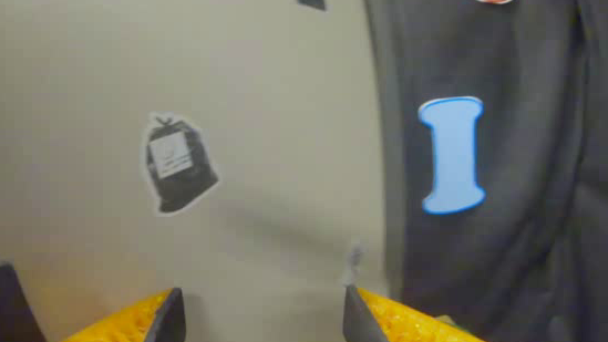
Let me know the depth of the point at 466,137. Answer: 764 mm
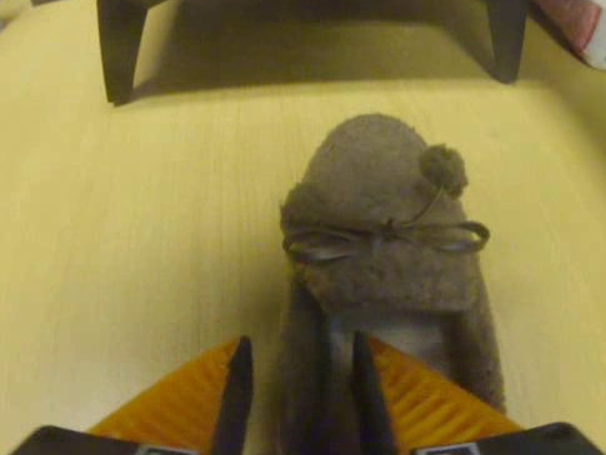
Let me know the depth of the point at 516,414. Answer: 180 mm
